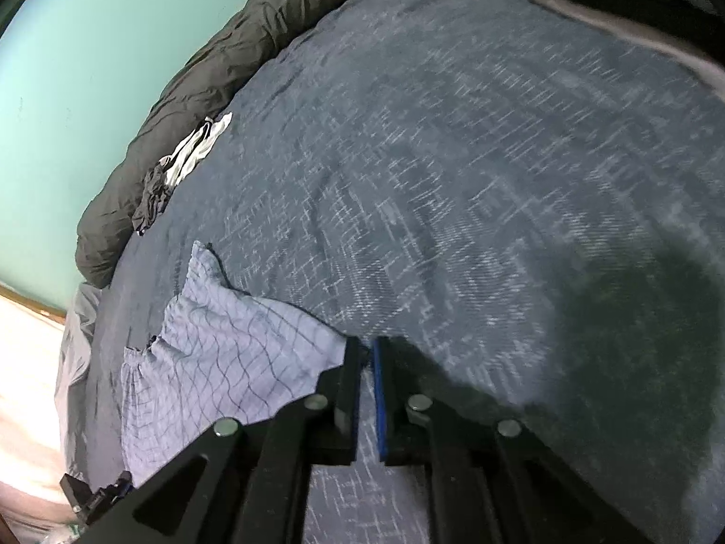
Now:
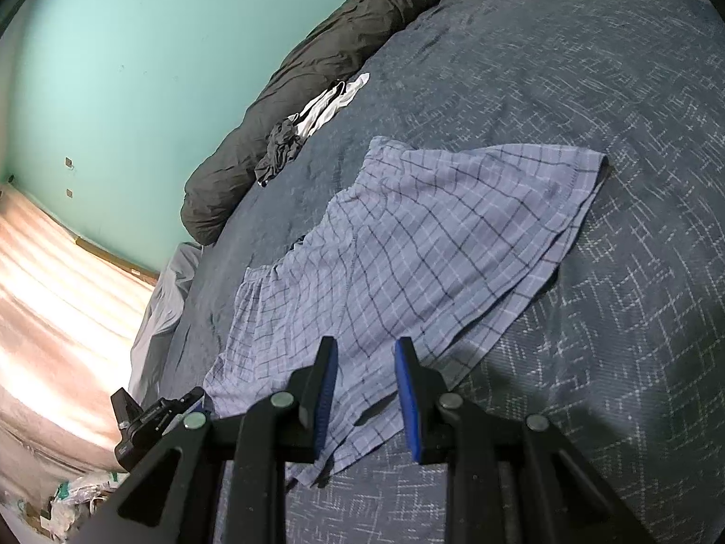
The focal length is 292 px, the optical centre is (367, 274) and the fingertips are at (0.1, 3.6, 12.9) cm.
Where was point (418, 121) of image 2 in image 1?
[231, 226]
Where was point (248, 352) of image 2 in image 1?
[138, 435]
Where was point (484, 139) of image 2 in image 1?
[267, 279]
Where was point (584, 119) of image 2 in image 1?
[351, 288]
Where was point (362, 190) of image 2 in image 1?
[183, 309]
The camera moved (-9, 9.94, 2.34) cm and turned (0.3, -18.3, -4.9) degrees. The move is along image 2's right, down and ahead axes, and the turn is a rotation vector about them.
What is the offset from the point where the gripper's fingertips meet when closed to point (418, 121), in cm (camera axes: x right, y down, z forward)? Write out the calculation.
In image 1: (231, 226)
Lens distortion: too large to triangulate
Estimated depth ~ 26.4 cm
Right of the camera ~ 5.2 cm
Down from the camera ~ -15.4 cm
Offset = (right, down, depth) - fingertips = (5.2, -15.4, 26.4) - (0.1, 3.6, 12.9) = (5.1, -19.0, 13.5) cm
Between the fingers? no
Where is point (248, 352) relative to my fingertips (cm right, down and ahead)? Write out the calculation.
In image 1: (138, 435)
Lens distortion: too large to triangulate
Estimated depth ~ 31.2 cm
Right of the camera ~ -13.9 cm
Down from the camera ~ 9.1 cm
Offset = (right, down, depth) - fingertips = (-13.9, 9.1, 31.2) - (0.1, 3.6, 12.9) = (-14.0, 5.5, 18.3) cm
Between the fingers? no
